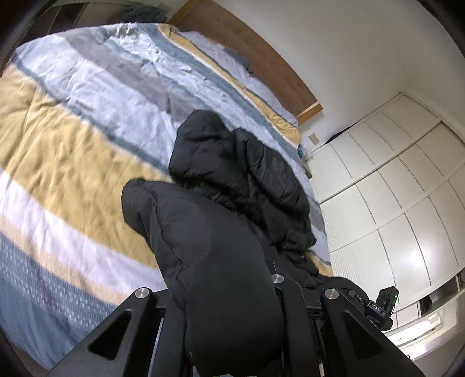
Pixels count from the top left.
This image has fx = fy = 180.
distance from camera to the wooden headboard @ (261, 49)? Reply in plain English.
Depth: 1273 millimetres.
Tell me: the black puffer jacket @ (232, 180) or the spot at (170, 123), which is nearer the camera? Reply in plain English.
The black puffer jacket @ (232, 180) is nearer.
Compute the depth of the spot at (224, 140) in camera coordinates. Reply in plain English.
I'd say 392 millimetres.
What distance is the spot at (377, 252) from the camera at? Reply in plain English.
The depth is 1085 millimetres.
